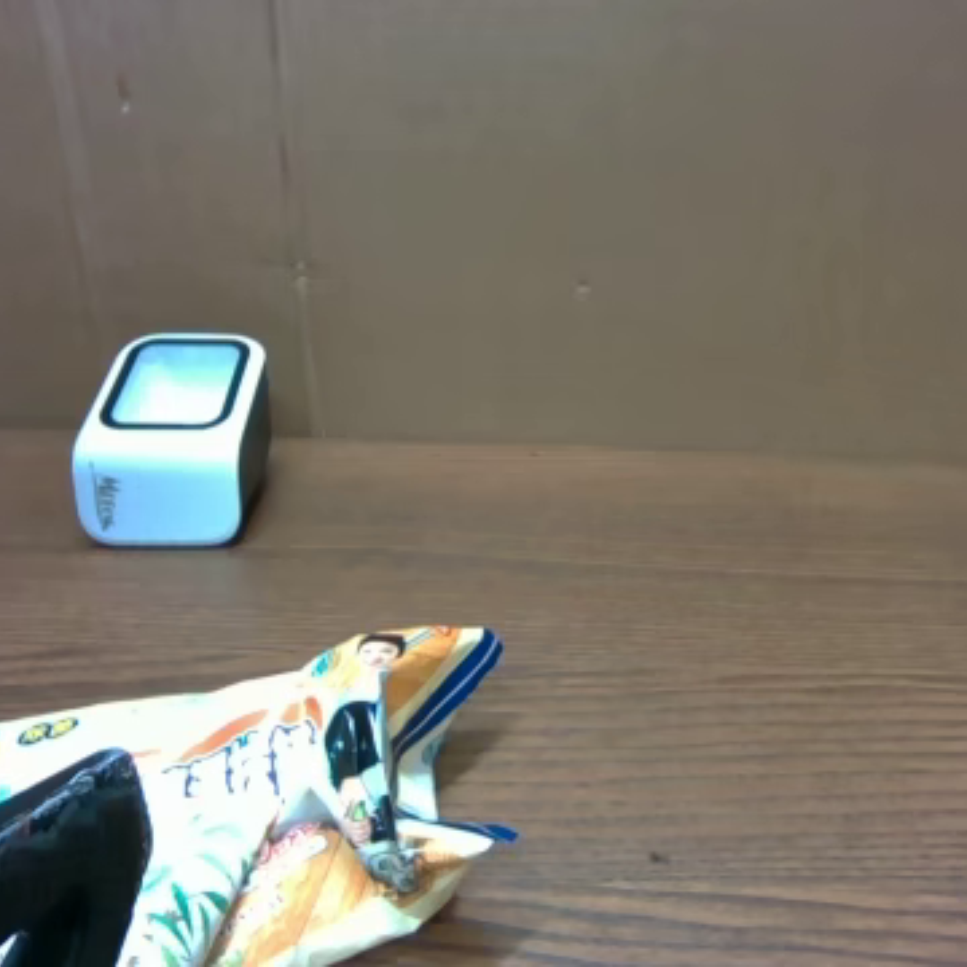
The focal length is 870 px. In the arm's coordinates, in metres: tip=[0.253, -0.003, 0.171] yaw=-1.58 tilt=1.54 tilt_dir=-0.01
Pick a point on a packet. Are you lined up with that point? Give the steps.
Packet: at (310, 860)
Where the gripper would land if it went straight down: below the picture
Offset right in the picture ≈ -0.073 m
Offset up in the picture ≈ 0.114 m
Picture right, in the arm's axes = (cos(yaw), sin(yaw)) = (cos(-1.58), sin(-1.58)) = (-0.009, -1.000)
Picture up, in the arm's axes = (-sin(yaw), cos(yaw)) = (1.000, -0.009)
Move = offset right × picture right + offset up × picture up = -0.073 × (-0.009, -1.000) + 0.114 × (1.000, -0.009) = (0.115, 0.072) m
Goal = tip + move = (0.253, -0.003) + (0.115, 0.072) = (0.368, 0.069) m
Distance to move = √(0.115² + 0.072²) = 0.136 m
Lined up (within 0.02 m)? 0.136 ≥ 0.02, so no
